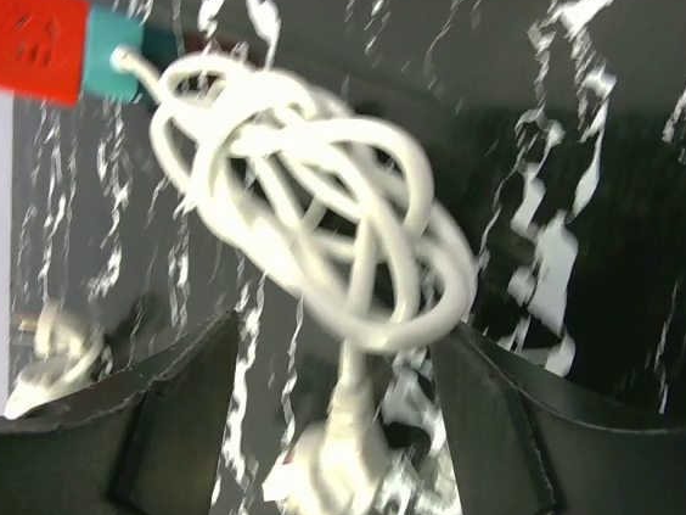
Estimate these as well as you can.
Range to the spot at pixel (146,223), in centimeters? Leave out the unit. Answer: 29.6
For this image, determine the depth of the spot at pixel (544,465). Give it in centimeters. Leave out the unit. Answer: 6.7
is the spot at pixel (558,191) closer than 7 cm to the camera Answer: No.
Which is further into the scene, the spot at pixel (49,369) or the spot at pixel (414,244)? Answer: spot at pixel (49,369)
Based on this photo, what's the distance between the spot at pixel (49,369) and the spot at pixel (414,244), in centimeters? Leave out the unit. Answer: 29.4
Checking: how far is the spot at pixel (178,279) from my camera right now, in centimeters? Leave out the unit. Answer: 27.4
